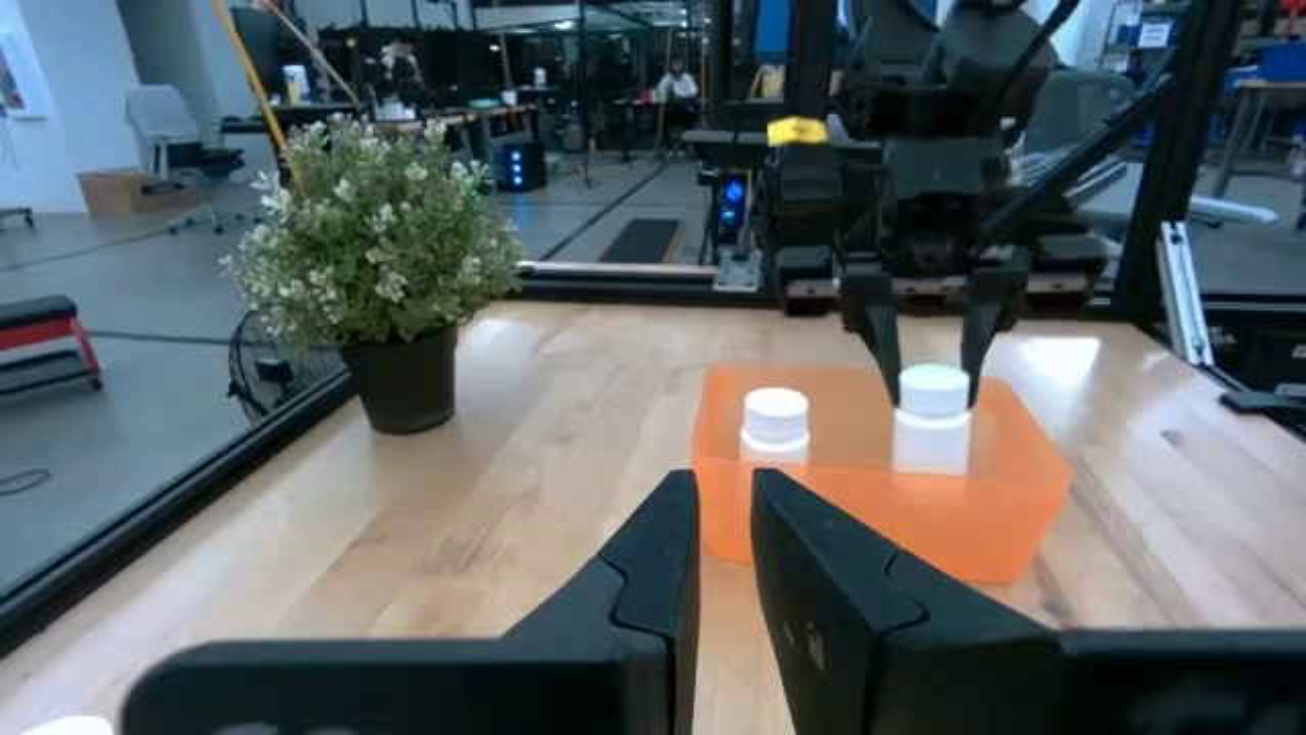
Operator: what depth is the white bottle cap seen at (931,384) at
A rough figure will do.
Robot: Close to 14 inches.
Operator: Is the breadth of the white bottle cap seen at (931,384) smaller than 0.6 inches?
Robot: nope
